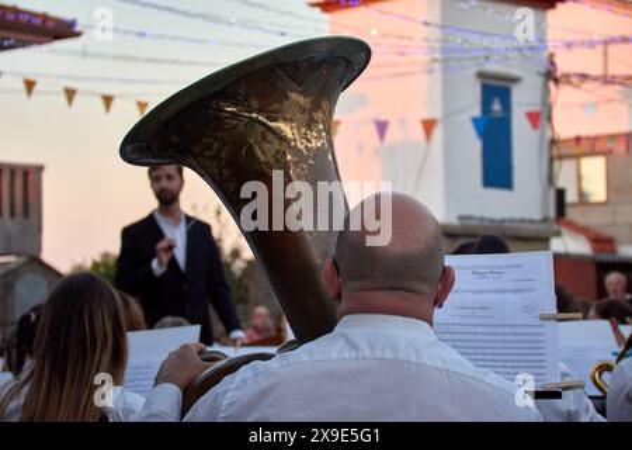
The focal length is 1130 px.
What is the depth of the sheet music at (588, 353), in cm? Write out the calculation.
Edge pixels: (588, 320), (588, 394)
Real size ~ 28.6 cm
Apparent size = 394 - 320 = 74 px
Distance = focal length * real size / apparent size = 1130 * 28.6 / 74 = 436.7 cm
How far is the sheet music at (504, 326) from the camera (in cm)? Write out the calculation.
Edge pixels: (508, 253), (509, 380)
Real size ~ 28.2 cm
Apparent size = sqrt((509 - 508)**2 + (380 - 253)**2) = 127 px
Distance = focal length * real size / apparent size = 1130 * 28.2 / 127 = 250.9 cm
